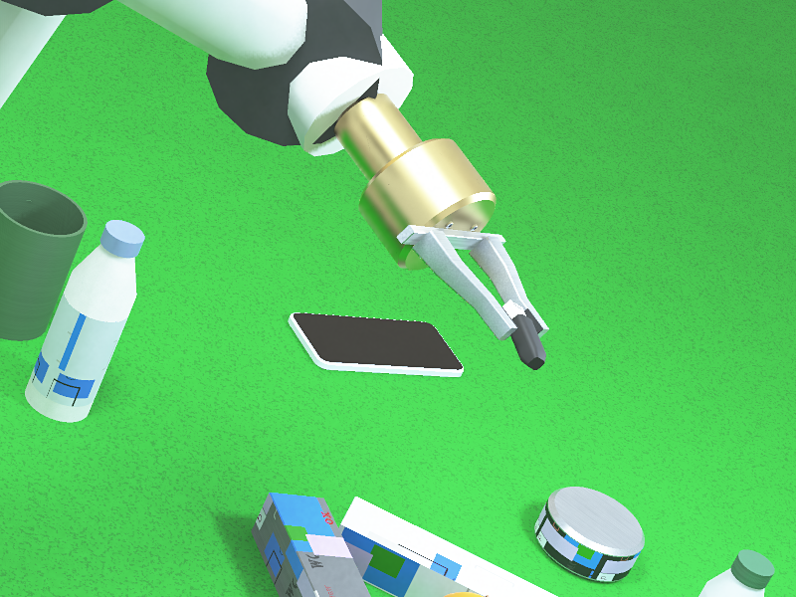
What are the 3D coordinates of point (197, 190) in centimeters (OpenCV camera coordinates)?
(-18.2, -9.8, 230.5)

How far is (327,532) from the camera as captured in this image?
1858mm

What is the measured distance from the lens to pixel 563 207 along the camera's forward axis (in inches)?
101.69

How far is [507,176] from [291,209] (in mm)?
327

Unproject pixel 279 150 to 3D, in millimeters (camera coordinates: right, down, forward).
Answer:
(-114, -142, 2437)

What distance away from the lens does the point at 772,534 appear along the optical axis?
2.194 meters

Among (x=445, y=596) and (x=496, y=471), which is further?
(x=496, y=471)

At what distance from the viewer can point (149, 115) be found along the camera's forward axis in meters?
2.392

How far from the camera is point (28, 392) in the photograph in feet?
6.297

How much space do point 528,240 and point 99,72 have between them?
1.468 feet

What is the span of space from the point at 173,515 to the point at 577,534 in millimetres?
335

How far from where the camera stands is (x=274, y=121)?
1.558 meters

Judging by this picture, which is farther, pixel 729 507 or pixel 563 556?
pixel 729 507

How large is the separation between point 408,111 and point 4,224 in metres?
0.773

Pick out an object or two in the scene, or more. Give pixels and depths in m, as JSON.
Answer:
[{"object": "plug", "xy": [525, 337], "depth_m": 1.499}, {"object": "can", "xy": [589, 534], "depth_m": 2.007}]

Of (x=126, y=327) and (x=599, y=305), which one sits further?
(x=599, y=305)

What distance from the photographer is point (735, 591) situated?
6.203 ft

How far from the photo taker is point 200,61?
2.535 meters
